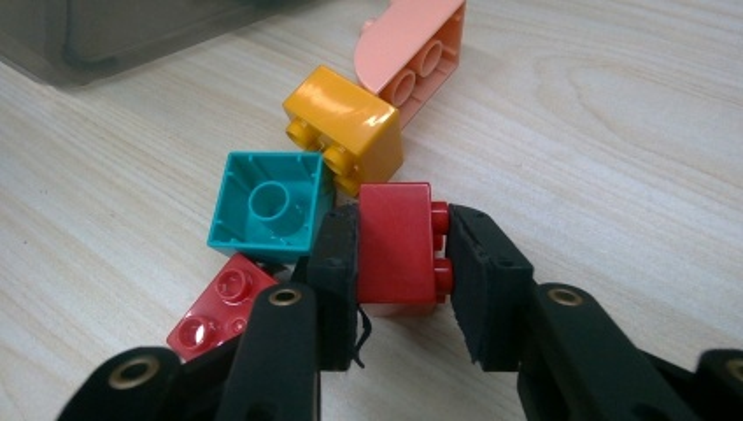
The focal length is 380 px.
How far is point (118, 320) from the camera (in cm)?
13.1
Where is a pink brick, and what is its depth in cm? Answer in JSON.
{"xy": [421, 44], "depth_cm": 12.0}
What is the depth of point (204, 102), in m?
0.162
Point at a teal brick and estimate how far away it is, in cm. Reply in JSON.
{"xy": [270, 206], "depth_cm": 12.5}
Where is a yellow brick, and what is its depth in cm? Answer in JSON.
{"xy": [346, 120], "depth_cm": 11.2}
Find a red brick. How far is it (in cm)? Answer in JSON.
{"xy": [396, 241], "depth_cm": 9.0}
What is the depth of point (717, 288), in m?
0.113
